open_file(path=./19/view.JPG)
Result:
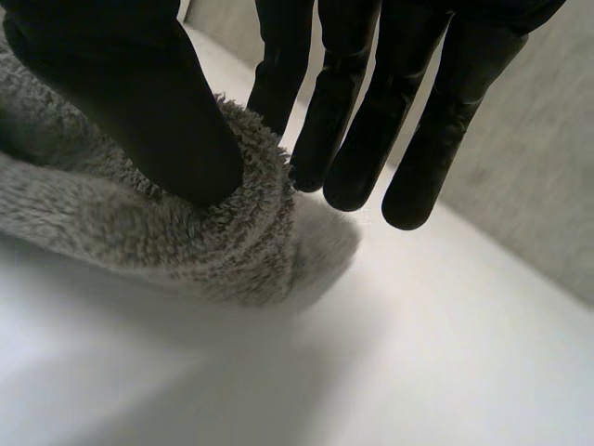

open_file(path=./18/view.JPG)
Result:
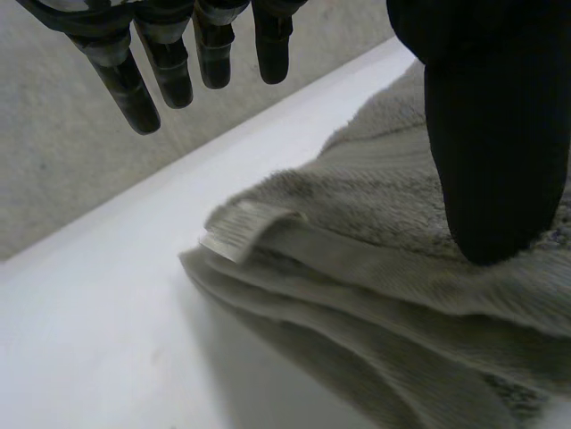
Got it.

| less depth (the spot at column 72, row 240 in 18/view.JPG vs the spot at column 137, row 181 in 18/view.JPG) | spot at column 72, row 240 in 18/view.JPG |
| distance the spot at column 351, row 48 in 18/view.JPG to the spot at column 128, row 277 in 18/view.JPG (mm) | 711 |
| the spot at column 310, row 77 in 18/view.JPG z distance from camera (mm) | 754 |
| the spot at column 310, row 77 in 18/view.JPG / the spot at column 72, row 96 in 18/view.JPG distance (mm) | 455 |
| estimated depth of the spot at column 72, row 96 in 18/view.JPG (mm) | 564 |
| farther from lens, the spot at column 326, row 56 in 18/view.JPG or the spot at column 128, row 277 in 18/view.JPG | spot at column 326, row 56 in 18/view.JPG |
